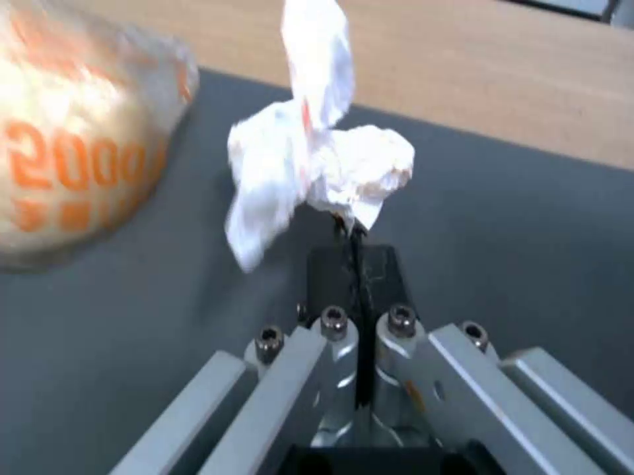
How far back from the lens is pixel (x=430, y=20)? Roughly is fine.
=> I'd say 0.30 meters.
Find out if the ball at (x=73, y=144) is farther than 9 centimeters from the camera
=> Yes
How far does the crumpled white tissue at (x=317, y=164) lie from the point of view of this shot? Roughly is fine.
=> 0.11 meters from the camera.
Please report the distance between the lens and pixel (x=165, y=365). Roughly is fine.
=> The depth is 0.10 meters.
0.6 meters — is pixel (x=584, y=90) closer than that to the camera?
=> Yes
